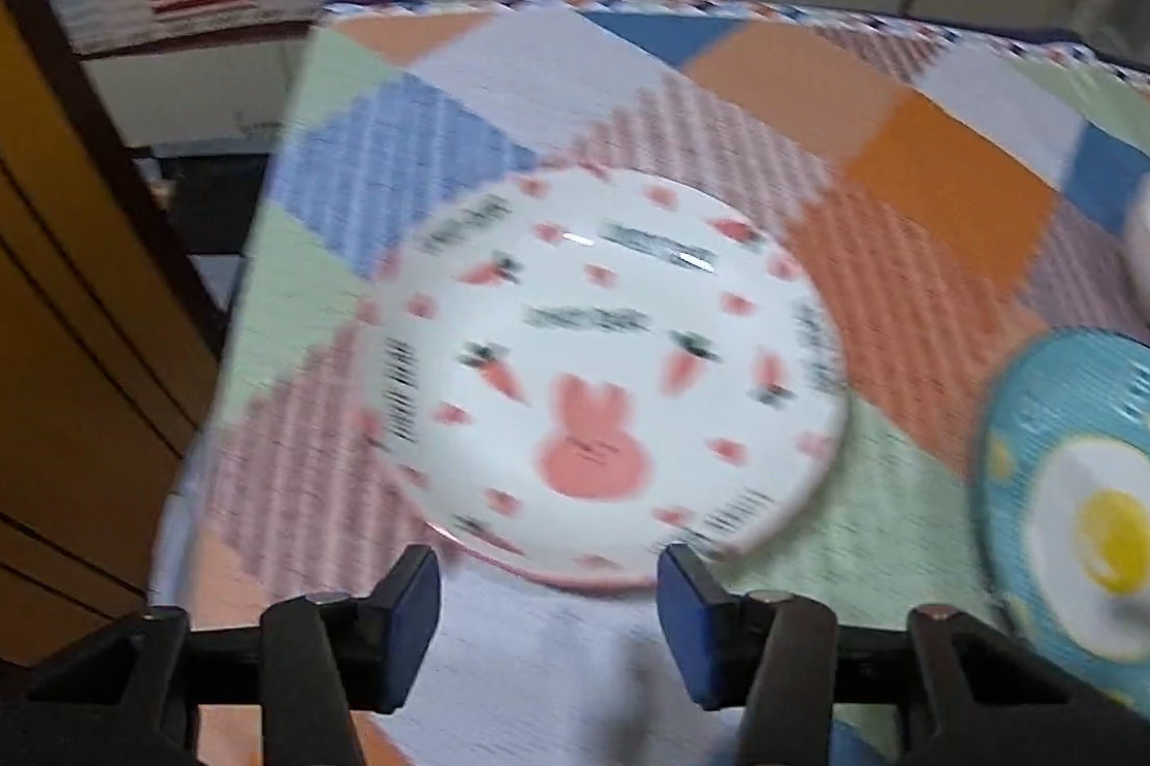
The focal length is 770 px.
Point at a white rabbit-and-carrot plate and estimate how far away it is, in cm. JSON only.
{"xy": [602, 372], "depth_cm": 33.0}
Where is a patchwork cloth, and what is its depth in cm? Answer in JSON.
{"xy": [952, 181], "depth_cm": 41.0}
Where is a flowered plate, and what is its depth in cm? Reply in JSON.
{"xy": [1112, 572], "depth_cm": 25.9}
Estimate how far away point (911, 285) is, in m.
0.37
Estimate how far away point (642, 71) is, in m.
0.45
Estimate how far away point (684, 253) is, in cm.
35.5
